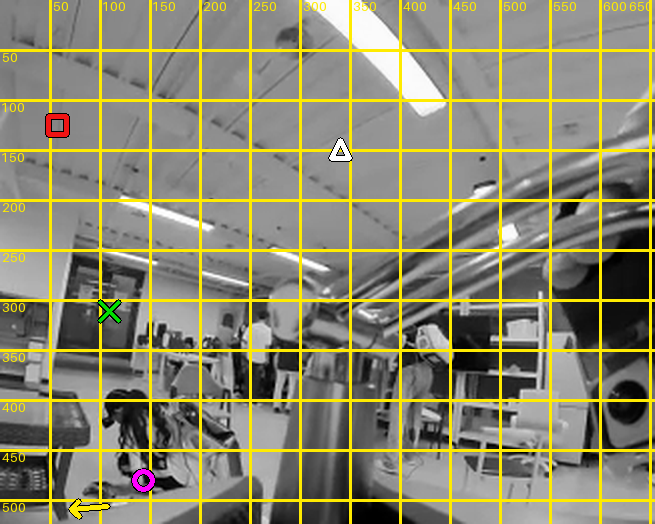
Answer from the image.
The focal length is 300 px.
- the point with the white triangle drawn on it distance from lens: 281 cm
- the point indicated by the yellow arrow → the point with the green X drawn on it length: 372 cm
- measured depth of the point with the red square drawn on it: 227 cm
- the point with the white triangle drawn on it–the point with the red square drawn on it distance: 277 cm
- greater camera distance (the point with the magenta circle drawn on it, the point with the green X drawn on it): the point with the green X drawn on it
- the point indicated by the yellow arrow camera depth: 87 cm
